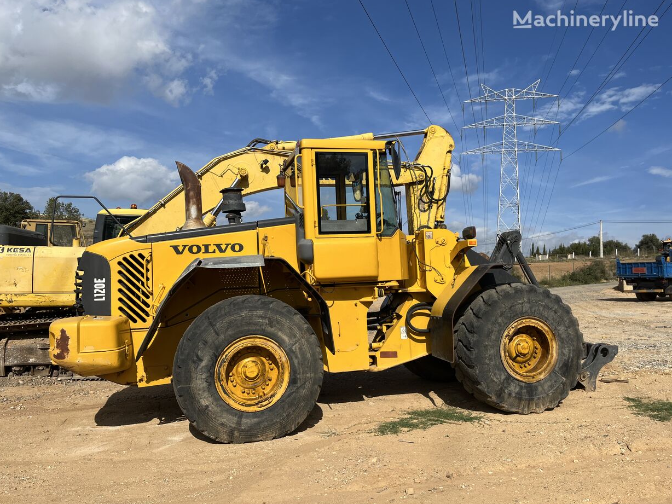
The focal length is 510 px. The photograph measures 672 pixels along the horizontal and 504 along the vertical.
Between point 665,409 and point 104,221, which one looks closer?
point 665,409

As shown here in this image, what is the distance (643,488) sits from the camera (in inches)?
148

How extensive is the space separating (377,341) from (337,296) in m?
0.90

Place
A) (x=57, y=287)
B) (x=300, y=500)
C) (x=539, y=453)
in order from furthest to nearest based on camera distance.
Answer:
1. (x=57, y=287)
2. (x=539, y=453)
3. (x=300, y=500)

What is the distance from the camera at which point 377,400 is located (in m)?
6.53

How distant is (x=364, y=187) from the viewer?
582 centimetres

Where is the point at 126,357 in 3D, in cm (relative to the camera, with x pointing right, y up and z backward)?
(-214, -107, -523)

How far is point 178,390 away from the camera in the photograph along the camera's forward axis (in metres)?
4.93

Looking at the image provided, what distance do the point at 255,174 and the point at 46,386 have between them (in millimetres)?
4727

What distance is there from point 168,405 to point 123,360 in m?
1.71

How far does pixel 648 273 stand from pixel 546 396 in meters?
20.4

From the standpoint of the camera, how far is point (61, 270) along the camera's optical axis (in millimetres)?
9065

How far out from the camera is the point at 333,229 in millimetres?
5690

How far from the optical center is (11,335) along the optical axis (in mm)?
8918

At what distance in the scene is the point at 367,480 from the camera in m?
4.06

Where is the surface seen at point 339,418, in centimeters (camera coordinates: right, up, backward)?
(3, -188, -578)

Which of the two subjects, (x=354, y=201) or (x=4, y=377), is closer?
(x=354, y=201)

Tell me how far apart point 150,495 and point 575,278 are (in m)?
39.9

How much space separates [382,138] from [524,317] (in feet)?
10.6

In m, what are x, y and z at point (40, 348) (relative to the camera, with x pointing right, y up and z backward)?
(-4.78, -1.57, -8.31)

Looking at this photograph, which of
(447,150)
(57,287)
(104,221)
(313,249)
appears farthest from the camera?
(104,221)

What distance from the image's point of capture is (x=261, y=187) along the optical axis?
28.2 feet

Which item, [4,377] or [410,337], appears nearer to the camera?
[410,337]
